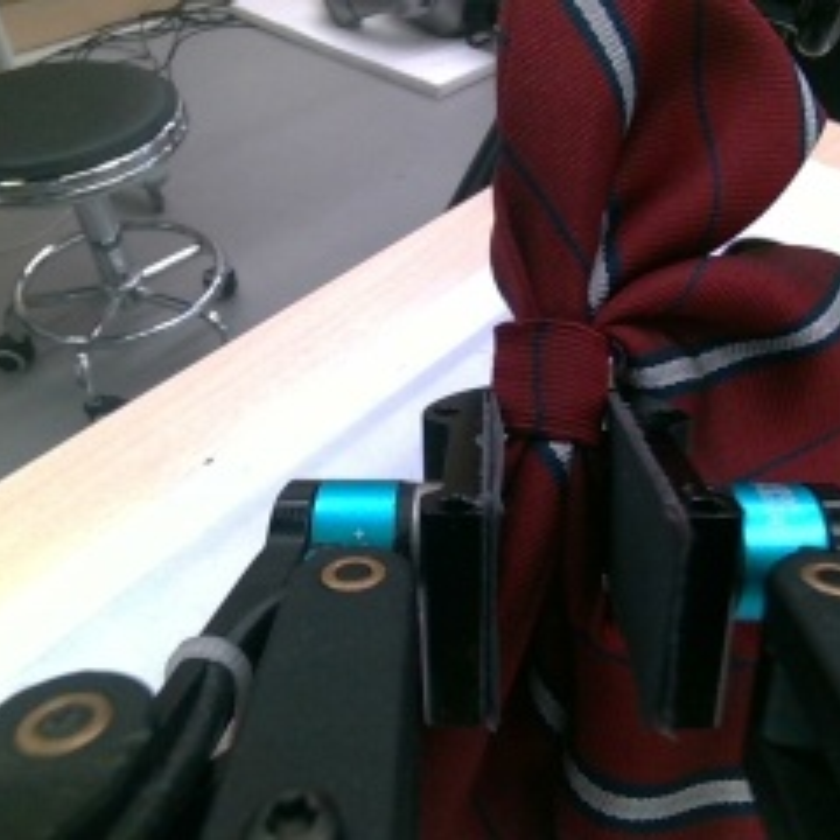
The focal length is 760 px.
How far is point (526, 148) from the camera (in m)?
0.093
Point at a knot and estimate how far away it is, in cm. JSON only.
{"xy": [551, 376], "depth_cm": 9.7}
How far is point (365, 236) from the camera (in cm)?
152.1
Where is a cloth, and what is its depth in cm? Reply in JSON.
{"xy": [659, 113], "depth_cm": 9.7}
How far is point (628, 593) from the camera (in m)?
0.089
